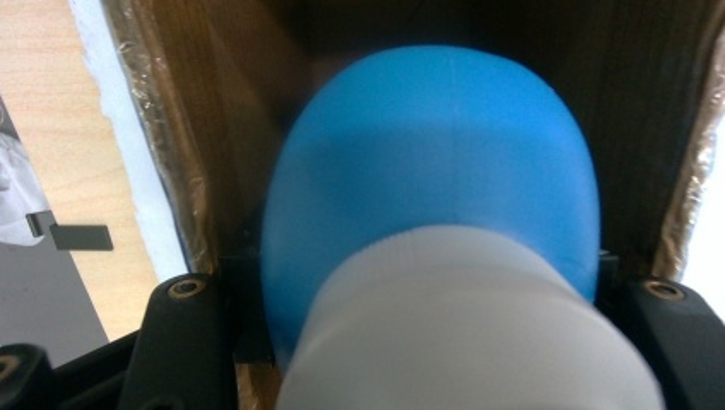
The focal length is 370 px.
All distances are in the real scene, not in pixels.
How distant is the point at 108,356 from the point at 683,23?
0.422 ft

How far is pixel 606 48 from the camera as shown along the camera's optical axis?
0.280 ft

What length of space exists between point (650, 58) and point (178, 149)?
91 mm

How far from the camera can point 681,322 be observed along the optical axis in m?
0.07

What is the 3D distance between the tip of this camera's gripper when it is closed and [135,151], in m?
0.21

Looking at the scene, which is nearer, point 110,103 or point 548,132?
point 548,132

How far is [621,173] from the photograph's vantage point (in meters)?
0.08

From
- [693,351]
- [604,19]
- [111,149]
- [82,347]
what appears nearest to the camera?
[693,351]

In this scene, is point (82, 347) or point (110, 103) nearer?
point (110, 103)

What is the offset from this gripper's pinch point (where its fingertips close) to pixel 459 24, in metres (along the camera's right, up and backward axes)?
(0.043, 0.107, -0.090)

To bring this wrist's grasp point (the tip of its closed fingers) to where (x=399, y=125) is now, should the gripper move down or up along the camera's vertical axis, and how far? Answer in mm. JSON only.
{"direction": "up", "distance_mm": 23}

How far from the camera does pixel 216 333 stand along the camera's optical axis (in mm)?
71

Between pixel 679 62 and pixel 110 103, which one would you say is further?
pixel 110 103

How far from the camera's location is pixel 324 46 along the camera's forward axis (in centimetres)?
21.2

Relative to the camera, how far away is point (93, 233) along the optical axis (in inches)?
11.10

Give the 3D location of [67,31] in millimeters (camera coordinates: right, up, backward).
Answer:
(-181, 106, -225)

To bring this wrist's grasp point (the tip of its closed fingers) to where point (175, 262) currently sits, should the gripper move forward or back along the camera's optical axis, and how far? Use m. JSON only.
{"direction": "forward", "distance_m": 0.152}

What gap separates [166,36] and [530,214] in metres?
0.08

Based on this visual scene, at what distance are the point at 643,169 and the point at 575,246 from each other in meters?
0.02

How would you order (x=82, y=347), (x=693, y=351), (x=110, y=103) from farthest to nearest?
(x=82, y=347) > (x=110, y=103) > (x=693, y=351)

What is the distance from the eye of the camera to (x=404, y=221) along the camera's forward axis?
7.3 centimetres

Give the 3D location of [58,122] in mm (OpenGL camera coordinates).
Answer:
(-206, 56, -249)

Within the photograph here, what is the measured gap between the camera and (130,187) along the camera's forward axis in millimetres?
252

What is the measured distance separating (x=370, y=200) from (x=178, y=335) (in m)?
0.04

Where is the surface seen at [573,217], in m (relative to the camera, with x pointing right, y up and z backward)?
(0.045, -0.003, -0.079)

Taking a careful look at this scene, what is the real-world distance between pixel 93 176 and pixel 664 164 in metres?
0.32

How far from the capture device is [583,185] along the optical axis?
0.260 feet
